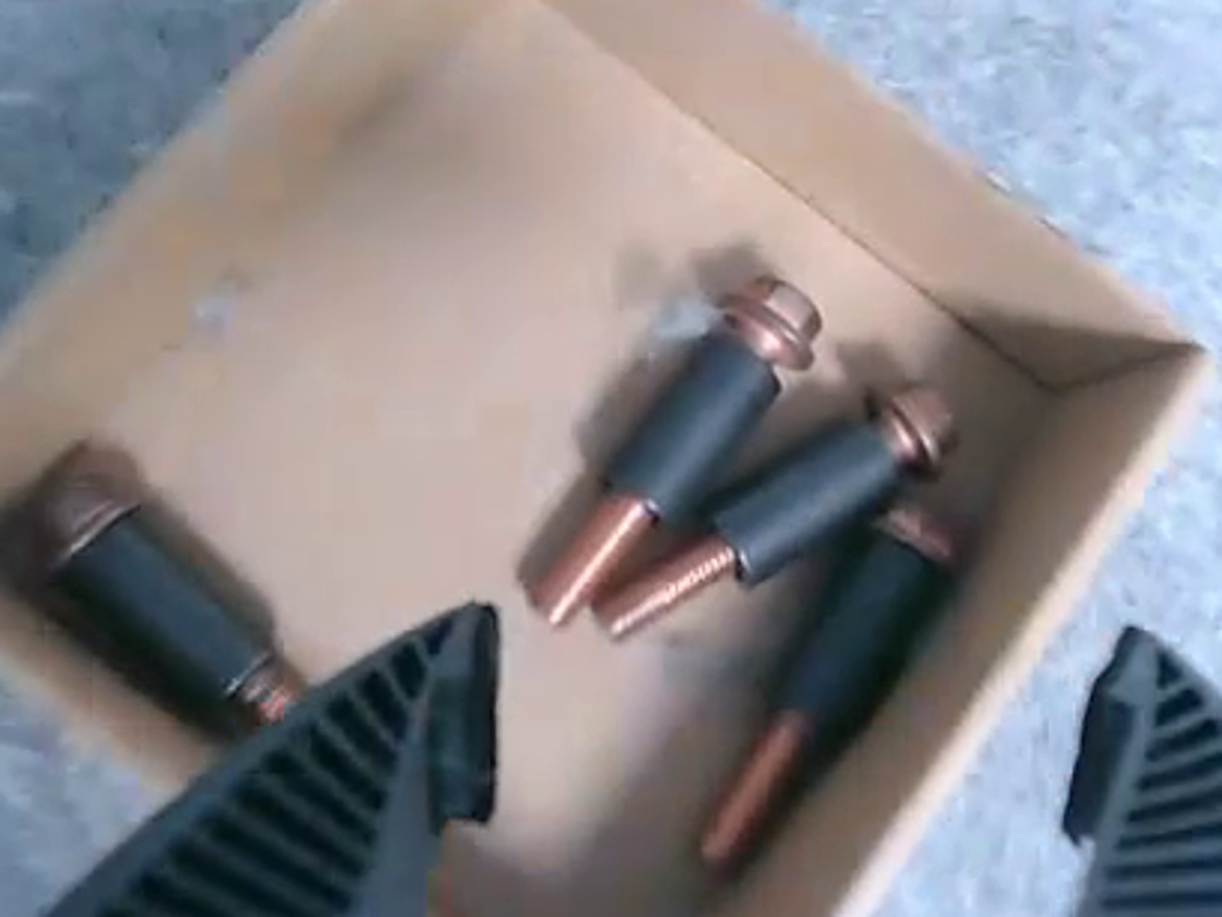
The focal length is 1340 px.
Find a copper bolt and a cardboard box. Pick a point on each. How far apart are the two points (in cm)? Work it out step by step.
Copper bolt: pixel (646, 598), depth: about 24.4 cm
Cardboard box: pixel (363, 318), depth: about 26.6 cm
Gap in the image plane: about 7.6 cm
Depth gap = 26.6 - 24.4 = 2.2 cm
Straight-line distance = sqrt(gap in the image plane^2 + depth gap^2) = sqrt(7.6^2 + 2.2^2) = 7.9 cm
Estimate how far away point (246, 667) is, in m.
0.229
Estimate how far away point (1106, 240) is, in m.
0.295
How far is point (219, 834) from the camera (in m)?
0.094
